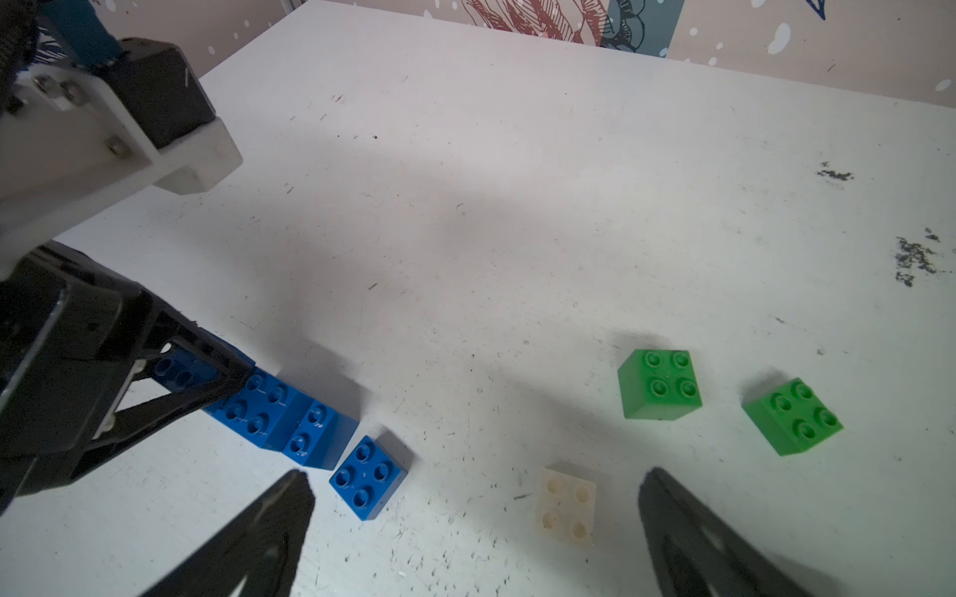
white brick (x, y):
column 567, row 509
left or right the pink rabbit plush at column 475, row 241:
Not found.
